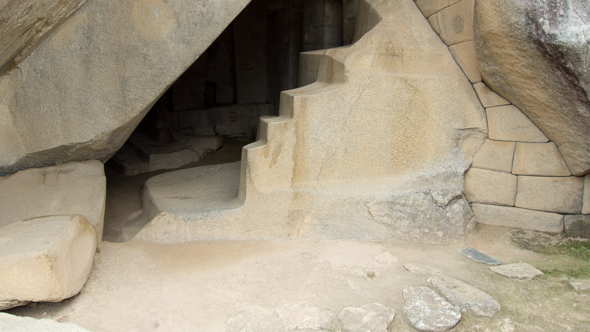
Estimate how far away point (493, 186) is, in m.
3.346
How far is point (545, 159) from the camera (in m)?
3.223
